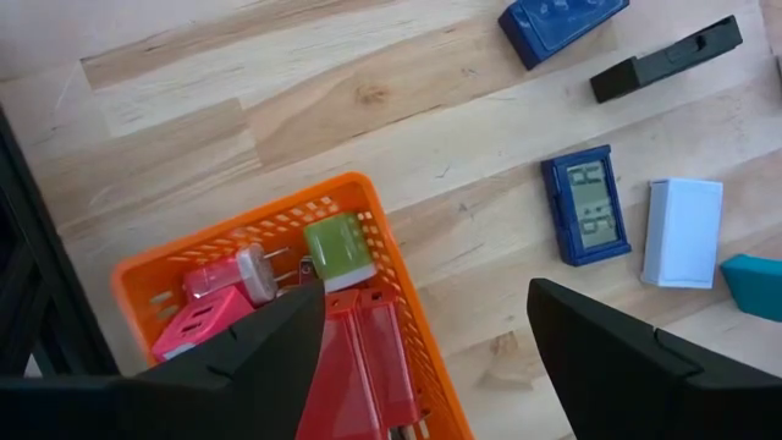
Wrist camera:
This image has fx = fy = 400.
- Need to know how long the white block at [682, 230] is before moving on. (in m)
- 0.061 m
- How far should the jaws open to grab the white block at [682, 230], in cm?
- 3.8 cm
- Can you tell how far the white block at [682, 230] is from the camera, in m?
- 0.217 m
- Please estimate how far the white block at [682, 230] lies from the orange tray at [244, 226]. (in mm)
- 228 mm
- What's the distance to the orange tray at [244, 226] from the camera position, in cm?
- 16.2 cm
